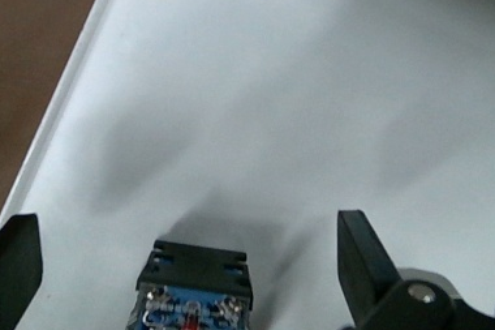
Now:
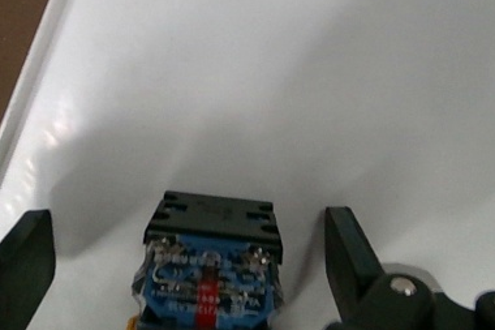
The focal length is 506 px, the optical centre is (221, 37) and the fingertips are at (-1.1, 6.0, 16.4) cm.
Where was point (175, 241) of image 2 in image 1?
[163, 291]
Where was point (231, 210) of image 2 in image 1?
[211, 262]
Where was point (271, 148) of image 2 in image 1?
[246, 208]
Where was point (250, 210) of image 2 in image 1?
[227, 262]
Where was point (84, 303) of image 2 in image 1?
out of view
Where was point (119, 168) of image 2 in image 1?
[114, 220]
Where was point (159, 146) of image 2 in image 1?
[150, 203]
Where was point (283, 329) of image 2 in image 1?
out of view
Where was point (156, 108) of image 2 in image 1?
[148, 170]
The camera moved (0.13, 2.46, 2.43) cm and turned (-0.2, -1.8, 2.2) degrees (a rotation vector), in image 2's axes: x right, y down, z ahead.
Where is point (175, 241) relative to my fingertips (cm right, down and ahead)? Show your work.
In image 1: (163, 291)
Lens distortion: small
With the camera's turn undone = (163, 291) rotated by (0.2, 1.8, -2.2) degrees = (189, 290)
Disparity in y = 290 − 241 = 49 px
Pixels from centre = 290 − 37 = 253 px
Depth = (focal length × move down − pixels from centre × move ahead) / disparity = (506 × 2.46 − 253 × 2.43) / 49 = (1244.76 − 614.79) / 49 = 629.97 / 49 = 12.9 cm
Right of the camera = (x − centre x) × depth / focal length = (175 − 221) × 12.9 / 506 = -1.2 cm
Down from the camera = (y − centre y) × depth / focal length = (241 − 37) × 12.9 / 506 = 5.2 cm
Offset = (right, down, depth) − fingertips = (-1.2, 5.2, 12.9) − (-1.1, 6.0, 16.4) = (-0.1, -0.8, -3.5) cm
If I closed now, would that point be between the fingertips? maybe
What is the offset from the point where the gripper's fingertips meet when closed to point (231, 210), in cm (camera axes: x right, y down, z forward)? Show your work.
In image 1: (211, 262)
Lens distortion: small
With the camera's turn undone = (211, 262) rotated by (0.2, 1.8, -2.2) degrees = (235, 260)
Disparity in y = 260 − 210 = 50 px
Pixels from centre = 260 − 37 = 223 px
Depth = (focal length × move down − pixels from centre × move ahead) / disparity = (506 × 2.46 − 223 × 2.43) / 50 = (1244.76 − 541.89) / 50 = 702.87 / 50 = 14.1 cm
Right of the camera = (x − centre x) × depth / focal length = (231 − 221) × 14.1 / 506 = 0.3 cm
Down from the camera = (y − centre y) × depth / focal length = (210 − 37) × 14.1 / 506 = 4.8 cm
Offset = (right, down, depth) − fingertips = (0.3, 4.8, 14.1) − (-1.1, 6.0, 16.4) = (1.4, -1.2, -2.3) cm
If I closed now, would that point be between the fingertips? maybe
